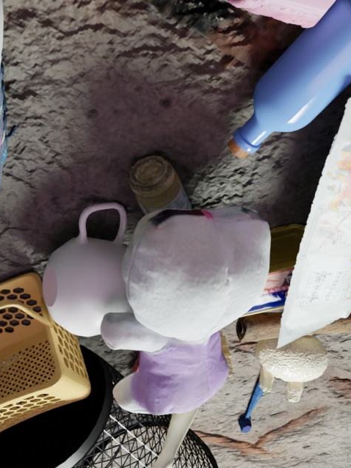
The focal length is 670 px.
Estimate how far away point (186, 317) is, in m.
0.52
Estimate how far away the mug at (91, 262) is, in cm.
60.1
